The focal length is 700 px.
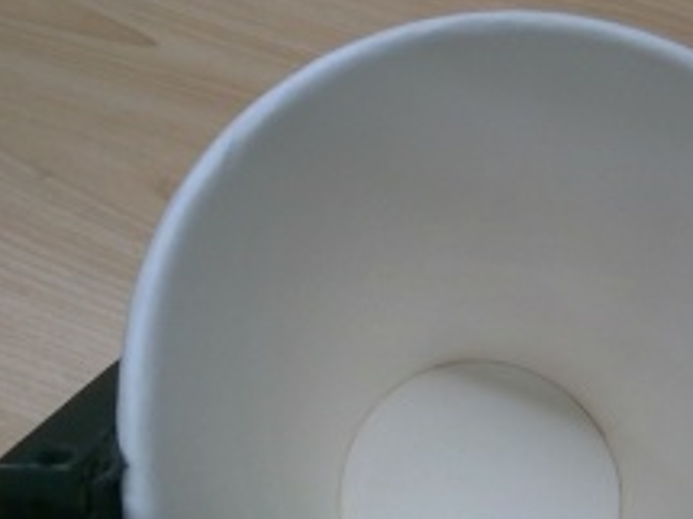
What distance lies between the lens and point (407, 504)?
13.0cm

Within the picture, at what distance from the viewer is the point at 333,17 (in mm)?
268

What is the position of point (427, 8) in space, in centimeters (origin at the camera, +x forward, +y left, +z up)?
(26.8, -3.1, 9.4)

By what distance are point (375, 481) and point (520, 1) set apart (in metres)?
0.203

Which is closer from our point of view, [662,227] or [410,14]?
[662,227]

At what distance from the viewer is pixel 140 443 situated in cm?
6.7

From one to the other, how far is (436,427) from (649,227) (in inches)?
2.50

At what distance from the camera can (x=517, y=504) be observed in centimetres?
12.8

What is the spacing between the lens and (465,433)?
0.446 ft

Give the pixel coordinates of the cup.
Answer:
[552, 385]

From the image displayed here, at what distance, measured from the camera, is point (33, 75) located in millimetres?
264

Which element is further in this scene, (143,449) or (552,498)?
(552,498)

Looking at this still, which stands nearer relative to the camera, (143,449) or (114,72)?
(143,449)

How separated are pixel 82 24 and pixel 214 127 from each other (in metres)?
0.071

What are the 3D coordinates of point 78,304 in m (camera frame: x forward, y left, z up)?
(0.215, 0.074, -0.013)

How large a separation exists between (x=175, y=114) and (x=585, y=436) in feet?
0.578

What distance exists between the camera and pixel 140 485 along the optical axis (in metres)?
0.065

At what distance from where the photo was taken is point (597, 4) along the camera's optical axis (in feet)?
0.859
